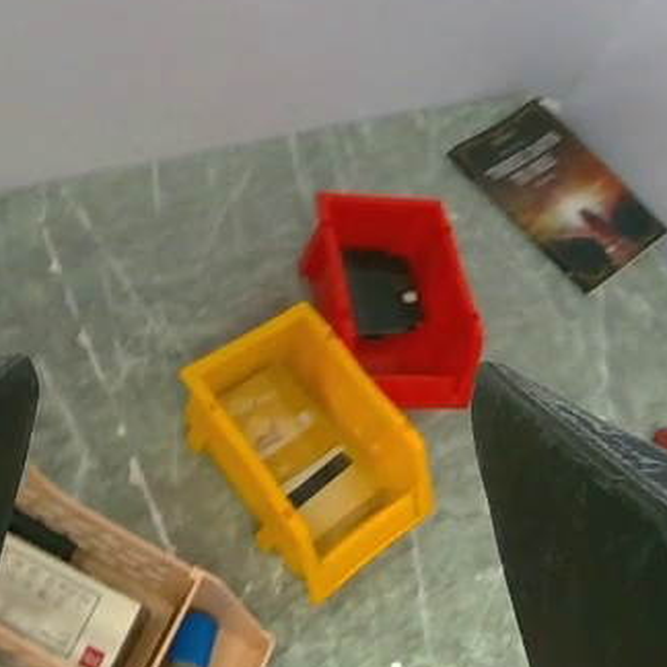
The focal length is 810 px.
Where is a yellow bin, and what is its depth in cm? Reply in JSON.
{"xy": [385, 443], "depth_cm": 59.9}
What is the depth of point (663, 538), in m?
0.08
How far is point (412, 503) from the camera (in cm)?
59.0
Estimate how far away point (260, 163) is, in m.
0.80
